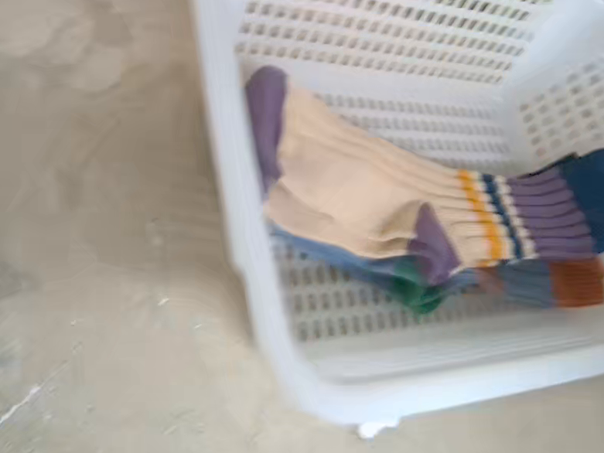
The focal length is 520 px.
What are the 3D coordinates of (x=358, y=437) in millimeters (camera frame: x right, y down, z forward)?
(33, 119, 308)

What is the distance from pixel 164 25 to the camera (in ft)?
1.180

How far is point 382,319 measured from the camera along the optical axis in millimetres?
344

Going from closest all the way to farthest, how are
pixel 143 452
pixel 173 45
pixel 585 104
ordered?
pixel 143 452 → pixel 173 45 → pixel 585 104

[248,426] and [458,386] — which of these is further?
[248,426]

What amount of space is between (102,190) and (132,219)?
2.3 centimetres

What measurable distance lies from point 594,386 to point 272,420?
0.895 ft

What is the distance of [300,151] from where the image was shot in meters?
0.320

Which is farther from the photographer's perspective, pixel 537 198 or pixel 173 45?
pixel 537 198

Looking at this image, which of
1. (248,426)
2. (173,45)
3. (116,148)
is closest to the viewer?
(248,426)

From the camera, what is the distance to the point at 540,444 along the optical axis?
1.199 ft

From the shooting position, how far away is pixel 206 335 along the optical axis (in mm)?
292

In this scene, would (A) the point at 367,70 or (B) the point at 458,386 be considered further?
(A) the point at 367,70

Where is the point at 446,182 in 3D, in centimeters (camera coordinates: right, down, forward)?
(10.2, -2.8, 37.2)

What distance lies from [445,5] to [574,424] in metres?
0.303

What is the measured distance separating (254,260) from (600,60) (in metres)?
0.362

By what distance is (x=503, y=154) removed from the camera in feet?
1.493

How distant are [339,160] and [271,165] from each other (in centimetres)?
5.1

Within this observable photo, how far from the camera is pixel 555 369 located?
0.251m

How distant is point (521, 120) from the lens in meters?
0.468

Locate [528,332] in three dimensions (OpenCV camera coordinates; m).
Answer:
(0.172, 0.077, 0.399)

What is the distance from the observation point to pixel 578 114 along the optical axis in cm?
43.5

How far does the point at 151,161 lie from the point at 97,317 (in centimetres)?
9.6
